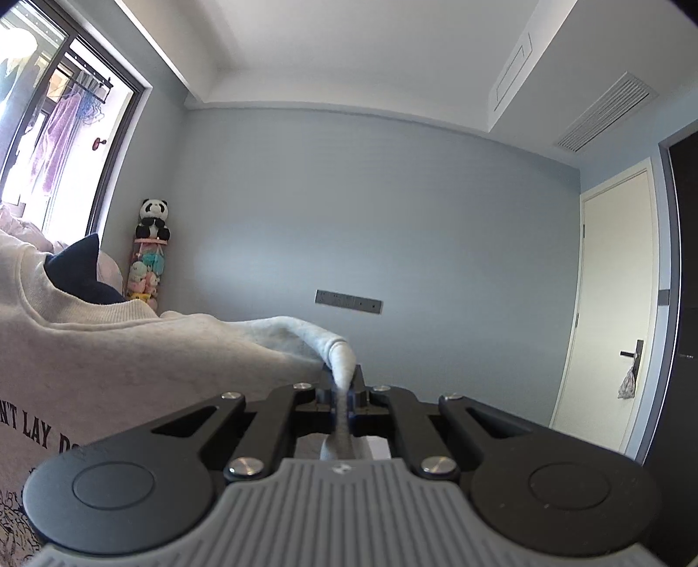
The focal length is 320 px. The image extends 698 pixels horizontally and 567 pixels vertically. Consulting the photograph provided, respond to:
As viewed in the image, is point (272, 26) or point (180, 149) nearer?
point (272, 26)

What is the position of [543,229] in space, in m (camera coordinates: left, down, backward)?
(-1.538, -0.473, -2.116)

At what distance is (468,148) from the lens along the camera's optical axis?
7.184 ft

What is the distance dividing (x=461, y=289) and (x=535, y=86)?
4.744ft

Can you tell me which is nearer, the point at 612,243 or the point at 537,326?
the point at 612,243

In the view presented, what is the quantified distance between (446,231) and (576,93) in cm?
133.8

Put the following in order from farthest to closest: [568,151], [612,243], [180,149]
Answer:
[180,149] → [568,151] → [612,243]

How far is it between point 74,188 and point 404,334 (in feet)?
10.216

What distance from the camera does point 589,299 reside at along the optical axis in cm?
182.1

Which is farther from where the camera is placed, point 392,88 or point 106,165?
point 392,88

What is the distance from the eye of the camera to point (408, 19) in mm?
1418

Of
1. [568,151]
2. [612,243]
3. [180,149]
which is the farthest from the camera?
[180,149]

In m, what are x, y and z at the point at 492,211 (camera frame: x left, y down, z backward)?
(-1.095, -0.580, -2.153)

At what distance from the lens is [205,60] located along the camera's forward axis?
78.23 inches

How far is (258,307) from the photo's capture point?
219.2cm

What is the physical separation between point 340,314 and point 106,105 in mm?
3012

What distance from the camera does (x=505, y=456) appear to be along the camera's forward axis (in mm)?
55

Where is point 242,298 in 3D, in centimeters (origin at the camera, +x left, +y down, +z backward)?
(70.0, 5.0, -220.1)

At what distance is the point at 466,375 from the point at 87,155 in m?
3.916

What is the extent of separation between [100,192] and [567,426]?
12.079 ft

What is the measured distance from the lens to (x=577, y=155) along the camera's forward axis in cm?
190.3

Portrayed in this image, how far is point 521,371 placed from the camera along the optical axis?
80.21 inches

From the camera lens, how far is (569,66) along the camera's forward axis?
1.073 m
